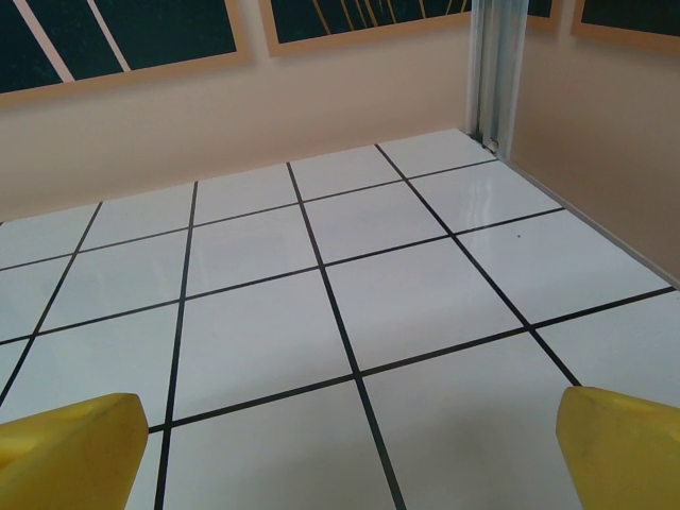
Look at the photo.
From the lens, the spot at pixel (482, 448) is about 0.18 metres away.
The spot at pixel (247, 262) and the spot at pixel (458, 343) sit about 0.17 metres from each other.
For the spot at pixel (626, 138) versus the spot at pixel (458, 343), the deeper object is the spot at pixel (626, 138).
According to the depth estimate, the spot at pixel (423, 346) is 0.23 metres from the camera.
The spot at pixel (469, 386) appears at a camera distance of 0.21 metres.
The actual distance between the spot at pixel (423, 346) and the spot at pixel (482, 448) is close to 0.06 metres.
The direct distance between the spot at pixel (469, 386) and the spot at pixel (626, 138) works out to 0.26 metres.
